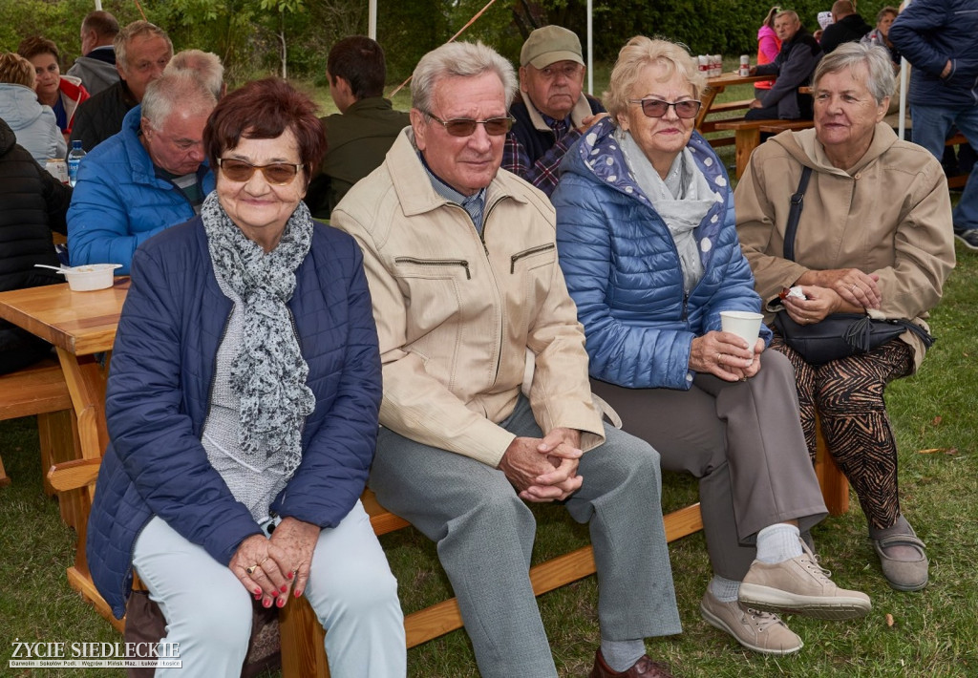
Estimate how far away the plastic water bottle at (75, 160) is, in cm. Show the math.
Endpoints: (81, 141), (70, 185)
Physical span ≈ 20.7 cm
Span in the image = √((81 - 70)² + (185 - 141)²) = 45 px
Focal length ≈ 1020 px
Depth = focal length × physical span / span in the image = 1020 × 20.7 / 45 = 469.2 cm
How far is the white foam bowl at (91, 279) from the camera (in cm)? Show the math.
Endpoints: (62, 271), (120, 266)
Physical span ≈ 17.5 cm
Span in the image = √((120 - 62)² + (271 - 266)²) = 58 px
Depth = focal length × physical span / span in the image = 1020 × 17.5 / 58 = 307.8 cm
